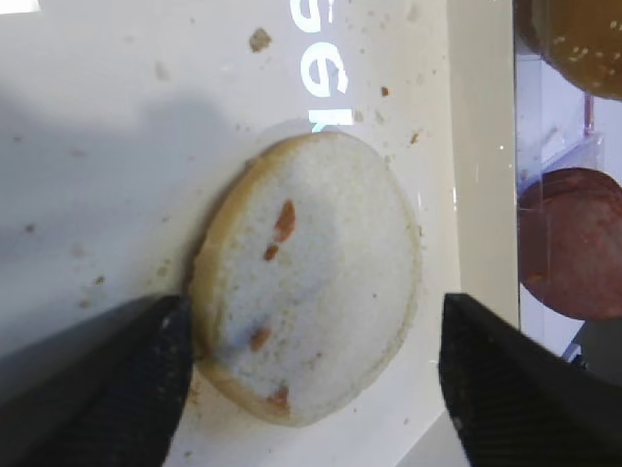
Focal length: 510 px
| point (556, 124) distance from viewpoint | 13 inches. |
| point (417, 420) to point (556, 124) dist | 8 inches. |
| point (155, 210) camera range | 5 inches. |
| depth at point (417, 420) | 9 inches. |
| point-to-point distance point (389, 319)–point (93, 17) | 5 inches. |
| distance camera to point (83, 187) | 4 inches. |
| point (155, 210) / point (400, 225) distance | 3 inches. |
